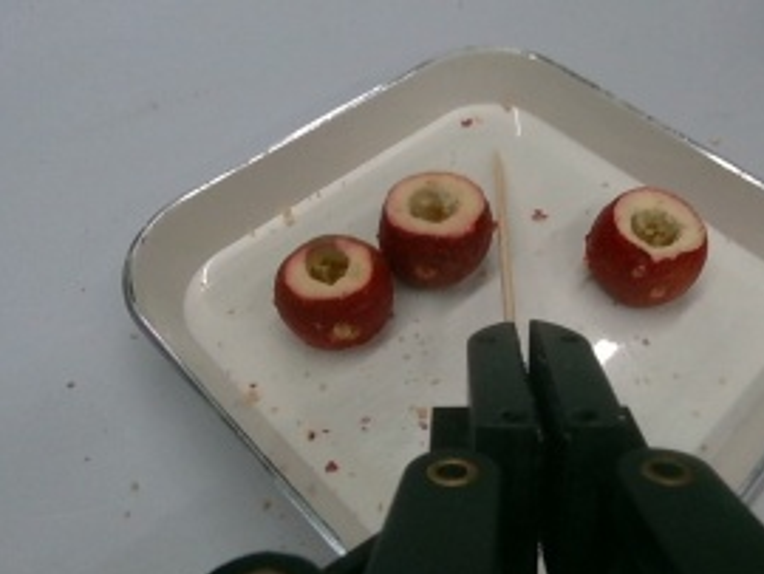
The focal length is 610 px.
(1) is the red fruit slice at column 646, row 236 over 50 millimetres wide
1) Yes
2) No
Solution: 2)
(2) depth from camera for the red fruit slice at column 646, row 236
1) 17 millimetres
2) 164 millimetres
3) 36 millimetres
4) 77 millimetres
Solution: 2)
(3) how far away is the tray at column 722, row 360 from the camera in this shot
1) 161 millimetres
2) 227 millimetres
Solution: 1)
